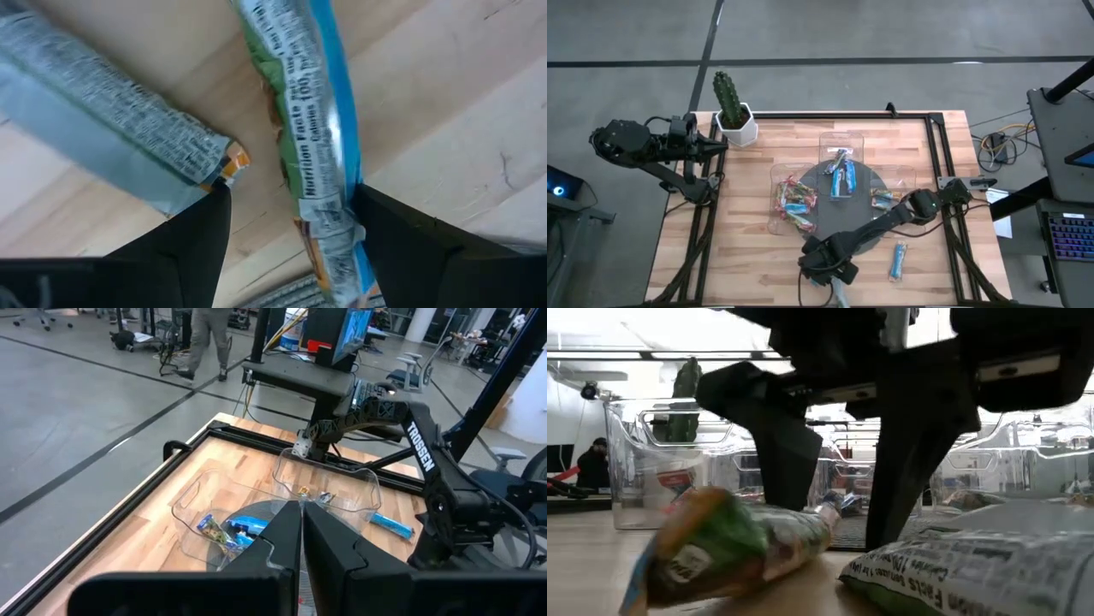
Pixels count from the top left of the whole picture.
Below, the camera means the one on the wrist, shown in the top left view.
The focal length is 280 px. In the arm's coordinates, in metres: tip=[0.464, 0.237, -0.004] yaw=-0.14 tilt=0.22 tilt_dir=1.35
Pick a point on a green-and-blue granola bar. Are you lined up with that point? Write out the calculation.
Green-and-blue granola bar: pixel (311, 128)
Going straight down, the gripper lands at: (299, 198)
Error right in the picture ~ 0.000 m
Error up in the picture ~ 0.029 m
Picture right, in the arm's axes = (cos(yaw), sin(yaw)) = (cos(-0.14), sin(-0.14)) = (0.990, -0.140)
Picture up, in the arm's axes = (-sin(yaw), cos(yaw)) = (0.140, 0.990)
Move = error right * picture right + error up * picture up = 0.000 * (0.990, -0.140) + 0.029 * (0.140, 0.990) = (0.004, 0.029) m
Goal = tip + move = (0.464, 0.237) + (0.004, 0.029) = (0.468, 0.266) m
Distance to move = sqrt(0.004**2 + 0.029**2) = 0.029 m
Lined up (within 0.02 m)? 0.029 >= 0.02, so no
